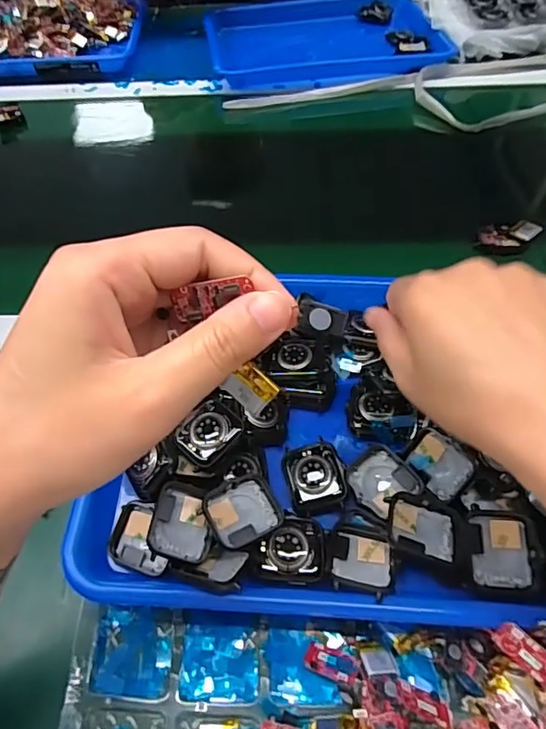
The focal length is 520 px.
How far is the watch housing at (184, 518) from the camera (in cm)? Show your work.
Endpoints: (179, 483), (179, 561)
Physical span ≈ 4.5 cm
Span in pixels = 561 - 483 = 78 px
Depth = focal length · physical span / span in pixels = 520 · 4.5 / 78 = 30.0 cm
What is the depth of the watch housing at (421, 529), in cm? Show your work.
Endpoints: (423, 494), (423, 560)
Physical span ≈ 3.9 cm
Span in pixels = 560 - 494 = 66 px
Depth = focal length · physical span / span in pixels = 520 · 3.9 / 66 = 30.7 cm
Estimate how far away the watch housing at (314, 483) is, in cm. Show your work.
Endpoints: (307, 445), (324, 512)
Physical span ≈ 4.4 cm
Span in pixels = √((324 - 307)² + (512 - 445)²) = 69 px
Depth = focal length · physical span / span in pixels = 520 · 4.4 / 69 = 33.2 cm
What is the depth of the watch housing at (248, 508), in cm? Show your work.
Endpoints: (211, 526), (272, 496)
Physical span ≈ 4.0 cm
Span in pixels = √((272 - 211)² + (526 - 496)²) = 68 px
Depth = focal length · physical span / span in pixels = 520 · 4.0 / 68 = 30.6 cm
